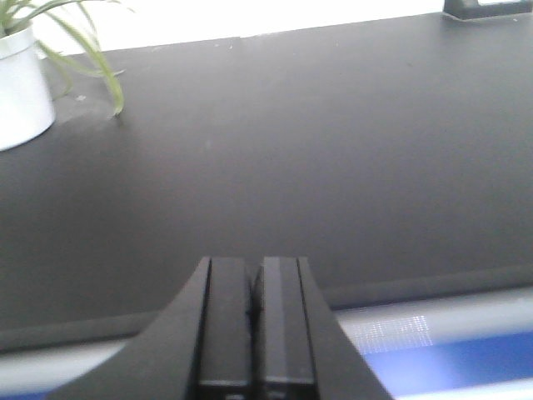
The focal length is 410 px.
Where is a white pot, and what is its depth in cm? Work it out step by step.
Pixel: (18, 92)
Edge pixels: (27, 27), (27, 141)
Span in the image = 141 − 27 = 114 px
Actual span ≈ 14.2 cm
Distance from the camera = focal length × actual span ÷ span in the image = 410 × 14.2 ÷ 114 = 51.1 cm
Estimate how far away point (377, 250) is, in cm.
30.8
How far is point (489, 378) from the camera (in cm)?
27.6
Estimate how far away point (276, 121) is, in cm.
52.6
